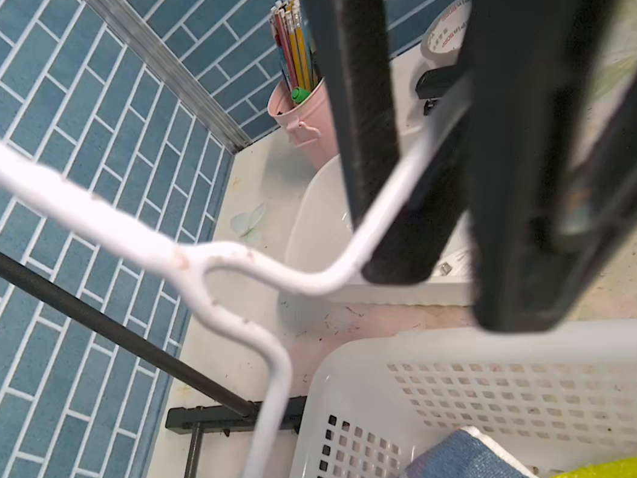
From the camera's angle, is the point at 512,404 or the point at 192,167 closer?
the point at 512,404

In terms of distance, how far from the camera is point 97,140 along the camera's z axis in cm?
58.5

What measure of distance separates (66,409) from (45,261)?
184 mm

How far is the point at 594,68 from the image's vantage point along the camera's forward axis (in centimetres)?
6.0

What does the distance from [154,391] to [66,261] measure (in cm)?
22.1

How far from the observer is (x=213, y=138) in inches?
31.95

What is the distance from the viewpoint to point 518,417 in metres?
0.269

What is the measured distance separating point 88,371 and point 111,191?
25.5cm

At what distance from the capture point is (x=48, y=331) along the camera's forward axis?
1.489ft

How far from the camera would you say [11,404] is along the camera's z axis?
1.298 feet

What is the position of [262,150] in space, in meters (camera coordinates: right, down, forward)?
(-0.109, -0.145, 0.761)

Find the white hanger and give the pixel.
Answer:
(66, 190)

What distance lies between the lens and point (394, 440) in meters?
0.297

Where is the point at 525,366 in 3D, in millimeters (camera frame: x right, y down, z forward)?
(107, 65, 237)

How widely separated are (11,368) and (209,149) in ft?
1.670

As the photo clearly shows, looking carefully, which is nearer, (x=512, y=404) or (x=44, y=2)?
(x=512, y=404)

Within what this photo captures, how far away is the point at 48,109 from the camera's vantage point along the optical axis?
532 mm

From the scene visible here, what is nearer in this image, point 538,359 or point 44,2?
point 538,359
